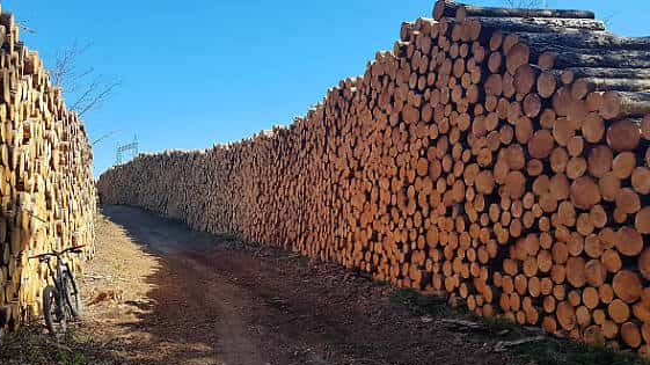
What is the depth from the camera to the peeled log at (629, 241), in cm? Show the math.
Opposite edges: (629, 227), (629, 256)
Actual span parallel to the image plane: about 25.2 cm
Span in the image = 256 - 227 = 29 px
Focal length: about 590 px
Depth = focal length * actual span / span in the image = 590 * 25.2 / 29 = 512.7 cm
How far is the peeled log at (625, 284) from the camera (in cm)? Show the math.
Opposite edges: (627, 270), (627, 302)
Actual span parallel to the image plane: about 28.7 cm
Span in the image = 302 - 270 = 32 px
Depth = focal length * actual span / span in the image = 590 * 28.7 / 32 = 529.2 cm
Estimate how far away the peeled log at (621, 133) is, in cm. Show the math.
Opposite edges: (606, 135), (640, 135)
Actual span parallel to the image plane: about 30.9 cm
Span in the image = 640 - 606 = 34 px
Depth = focal length * actual span / span in the image = 590 * 30.9 / 34 = 536.2 cm
